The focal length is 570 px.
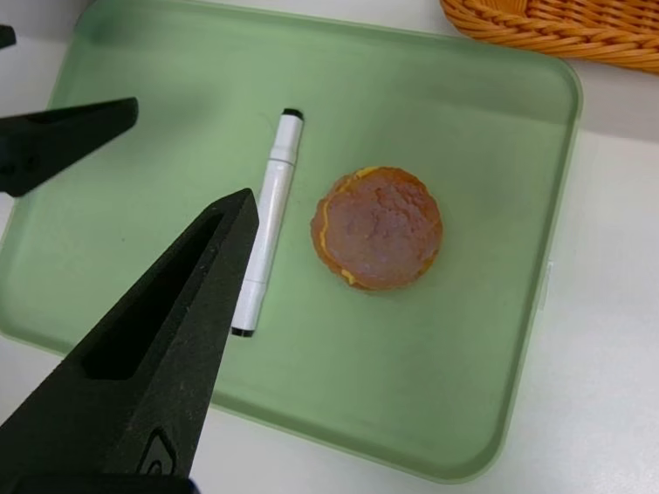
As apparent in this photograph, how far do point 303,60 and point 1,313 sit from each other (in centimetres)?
28.9

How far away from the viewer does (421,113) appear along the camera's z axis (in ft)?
1.222

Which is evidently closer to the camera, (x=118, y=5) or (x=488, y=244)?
(x=488, y=244)

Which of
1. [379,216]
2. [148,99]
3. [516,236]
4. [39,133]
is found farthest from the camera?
[148,99]

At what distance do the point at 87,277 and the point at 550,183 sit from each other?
1.085 feet

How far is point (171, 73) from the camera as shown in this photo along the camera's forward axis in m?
0.445

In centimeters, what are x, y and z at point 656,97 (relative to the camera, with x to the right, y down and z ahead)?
(20.4, -9.4, 32.3)

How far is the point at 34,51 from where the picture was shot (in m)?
0.495

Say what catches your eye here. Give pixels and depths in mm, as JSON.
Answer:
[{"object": "bun", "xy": [378, 227], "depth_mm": 311}]

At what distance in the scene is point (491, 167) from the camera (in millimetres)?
350

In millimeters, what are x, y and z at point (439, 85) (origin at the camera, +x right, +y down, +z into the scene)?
(74, -109, 371)

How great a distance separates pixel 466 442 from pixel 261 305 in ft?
0.515

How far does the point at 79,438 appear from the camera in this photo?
7.1 centimetres

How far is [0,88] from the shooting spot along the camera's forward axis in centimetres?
49.9

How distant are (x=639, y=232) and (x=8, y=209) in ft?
1.502

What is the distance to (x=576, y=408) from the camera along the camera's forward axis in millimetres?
312

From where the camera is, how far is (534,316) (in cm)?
32.7

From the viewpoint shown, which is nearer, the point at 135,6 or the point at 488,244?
the point at 488,244
